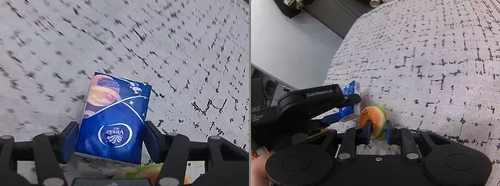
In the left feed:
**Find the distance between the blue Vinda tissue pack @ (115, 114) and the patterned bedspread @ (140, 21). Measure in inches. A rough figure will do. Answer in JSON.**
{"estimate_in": 7}

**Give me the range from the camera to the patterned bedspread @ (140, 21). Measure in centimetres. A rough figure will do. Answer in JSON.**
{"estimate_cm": 26}

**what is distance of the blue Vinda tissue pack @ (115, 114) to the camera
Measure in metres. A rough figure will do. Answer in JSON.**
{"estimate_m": 0.14}

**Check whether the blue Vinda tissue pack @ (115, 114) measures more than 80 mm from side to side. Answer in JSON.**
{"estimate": false}

